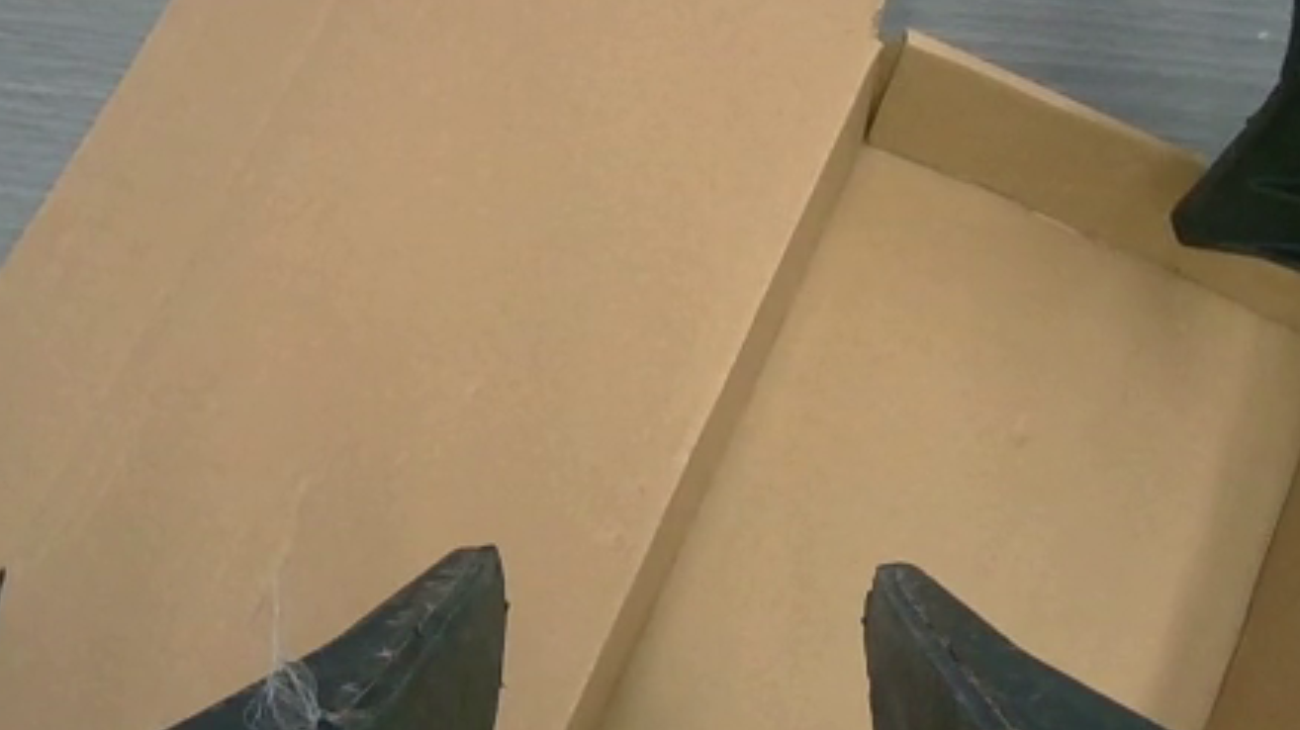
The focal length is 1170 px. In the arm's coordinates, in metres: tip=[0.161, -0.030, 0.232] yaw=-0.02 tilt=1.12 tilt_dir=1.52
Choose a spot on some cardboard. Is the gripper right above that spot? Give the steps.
Cardboard: at (520, 212)
Going straight down, the gripper lands at: (634, 655)
Offset right in the image ≈ -0.037 m
Offset up in the image ≈ 0.128 m
Image right, in the arm's axes = (cos(yaw), sin(yaw)) = (cos(-0.02), sin(-0.02)) = (1.000, -0.020)
Image up, in the arm's axes = (-sin(yaw), cos(yaw)) = (0.020, 1.000)
Move = offset right · image right + offset up · image up = -0.037 · (1.000, -0.020) + 0.128 · (0.020, 1.000) = (-0.034, 0.129) m
Target = tip + move = (0.161, -0.030) + (-0.034, 0.129) = (0.127, 0.099) m
Length of the move = √((-0.034)² + 0.129²) = 0.133 m
Lined up (within 0.02 m)? 0.133 ≥ 0.02, so no
